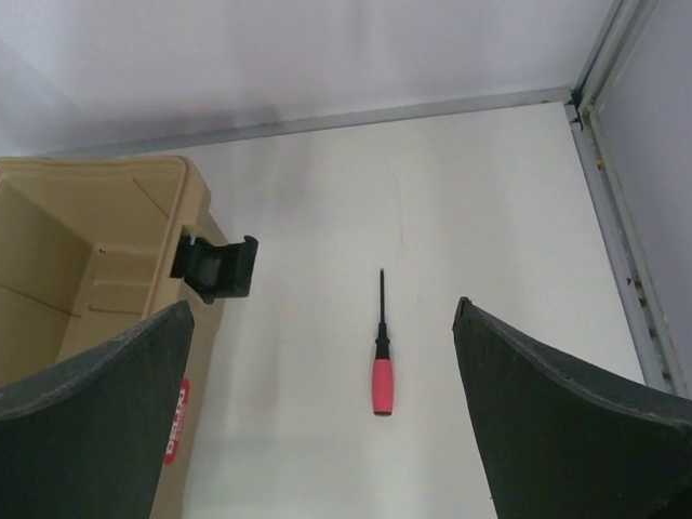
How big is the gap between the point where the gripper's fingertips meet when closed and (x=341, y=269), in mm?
400

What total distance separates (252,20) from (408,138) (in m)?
0.238

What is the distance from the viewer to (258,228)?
0.585 metres

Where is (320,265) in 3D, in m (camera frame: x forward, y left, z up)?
(0.555, 0.031, -0.007)

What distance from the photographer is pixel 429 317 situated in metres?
0.515

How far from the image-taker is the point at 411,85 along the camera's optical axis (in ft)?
2.014

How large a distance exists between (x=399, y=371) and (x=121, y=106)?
1.624ft

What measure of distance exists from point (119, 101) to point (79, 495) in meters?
0.633

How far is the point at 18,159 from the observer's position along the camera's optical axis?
17.66 inches

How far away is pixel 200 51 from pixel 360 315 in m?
0.361

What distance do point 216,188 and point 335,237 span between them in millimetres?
181

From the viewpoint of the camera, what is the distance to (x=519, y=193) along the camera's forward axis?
1.854ft

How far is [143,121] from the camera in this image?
637 millimetres

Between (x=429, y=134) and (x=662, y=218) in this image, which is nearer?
(x=662, y=218)

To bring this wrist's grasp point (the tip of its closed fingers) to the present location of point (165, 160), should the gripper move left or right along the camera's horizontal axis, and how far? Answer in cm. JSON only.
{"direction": "left", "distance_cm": 15.9}

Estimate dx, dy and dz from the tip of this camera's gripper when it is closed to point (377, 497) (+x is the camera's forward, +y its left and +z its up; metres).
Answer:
(0.301, -0.038, -0.214)

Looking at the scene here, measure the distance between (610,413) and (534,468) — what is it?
0.101 ft

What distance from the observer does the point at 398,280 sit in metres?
0.536

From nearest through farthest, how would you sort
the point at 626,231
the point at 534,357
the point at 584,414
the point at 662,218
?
the point at 584,414, the point at 534,357, the point at 662,218, the point at 626,231

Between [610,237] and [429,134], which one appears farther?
[429,134]

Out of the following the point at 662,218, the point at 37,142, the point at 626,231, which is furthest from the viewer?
the point at 37,142

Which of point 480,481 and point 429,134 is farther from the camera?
point 429,134

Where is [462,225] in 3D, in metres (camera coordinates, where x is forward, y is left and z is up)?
(0.556, -0.136, 0.040)

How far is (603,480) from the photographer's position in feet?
0.236

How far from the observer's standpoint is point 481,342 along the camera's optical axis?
125 mm

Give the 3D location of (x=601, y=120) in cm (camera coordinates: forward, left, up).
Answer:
(61.5, -33.2, 18.1)

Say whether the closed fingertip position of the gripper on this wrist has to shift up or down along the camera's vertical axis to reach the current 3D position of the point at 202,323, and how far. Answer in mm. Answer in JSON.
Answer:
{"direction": "down", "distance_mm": 50}
